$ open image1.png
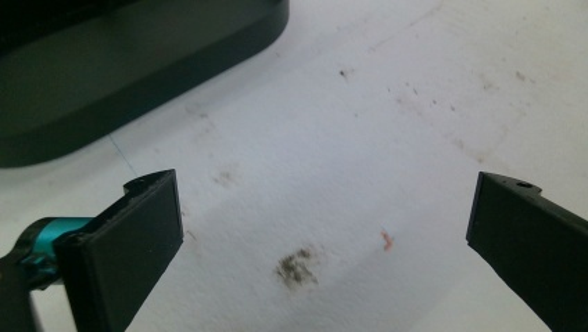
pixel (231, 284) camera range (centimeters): 16
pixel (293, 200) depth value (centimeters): 19
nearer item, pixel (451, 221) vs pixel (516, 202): pixel (516, 202)
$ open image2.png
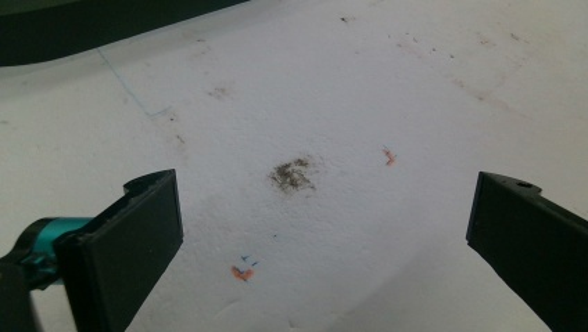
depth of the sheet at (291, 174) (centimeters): 16
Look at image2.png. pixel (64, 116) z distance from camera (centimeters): 16
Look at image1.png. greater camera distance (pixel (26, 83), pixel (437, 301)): pixel (26, 83)
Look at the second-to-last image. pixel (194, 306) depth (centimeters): 16
